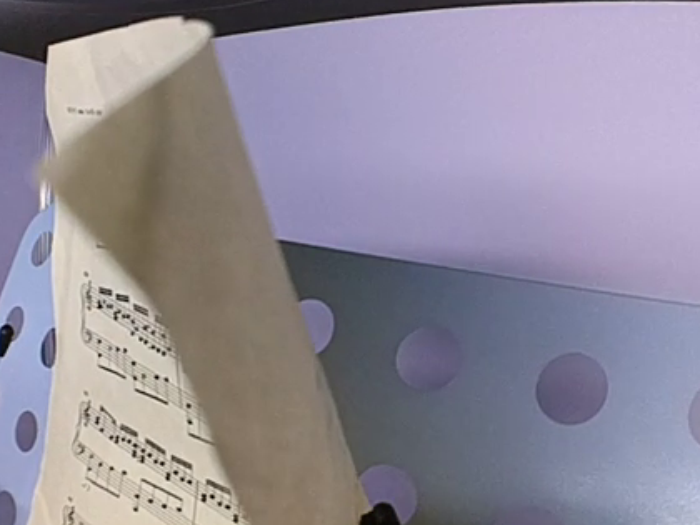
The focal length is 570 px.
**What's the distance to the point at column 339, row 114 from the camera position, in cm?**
55.5

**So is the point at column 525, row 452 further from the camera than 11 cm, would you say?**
Yep.

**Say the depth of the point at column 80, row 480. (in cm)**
19.1

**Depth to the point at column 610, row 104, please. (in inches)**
17.1

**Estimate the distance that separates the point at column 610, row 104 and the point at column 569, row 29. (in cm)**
8.4

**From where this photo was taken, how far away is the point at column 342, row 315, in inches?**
7.4

